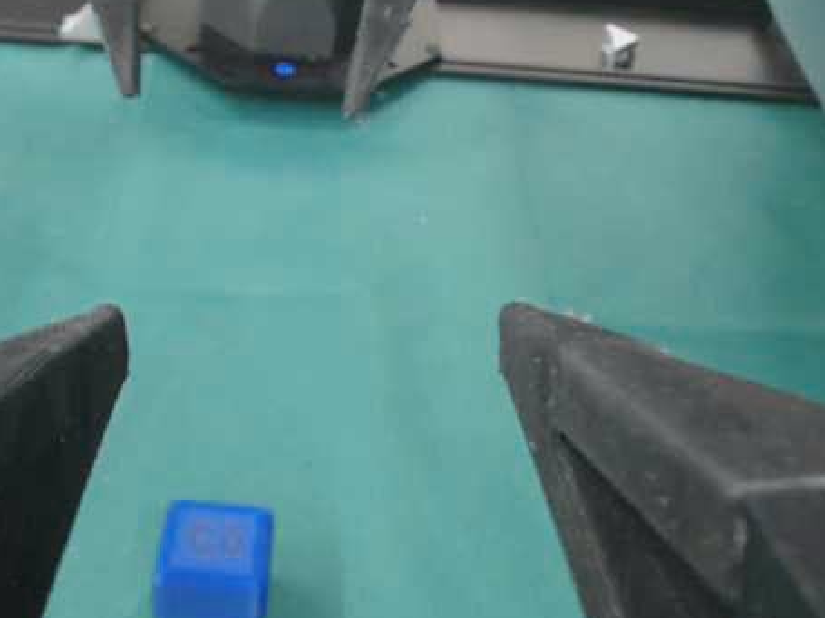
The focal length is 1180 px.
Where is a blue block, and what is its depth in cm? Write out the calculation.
Pixel: (214, 559)
Opposite edges: (157, 570), (267, 580)
Size in pixels = sqrt((267 - 157)**2 + (580 - 570)**2) = 110 px
True size ~ 3.8 cm
Distance = focal length * true size / size in pixels = 1180 * 3.8 / 110 = 40.8 cm
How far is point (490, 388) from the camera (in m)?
0.545
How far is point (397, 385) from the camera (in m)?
0.542
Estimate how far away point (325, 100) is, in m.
0.728
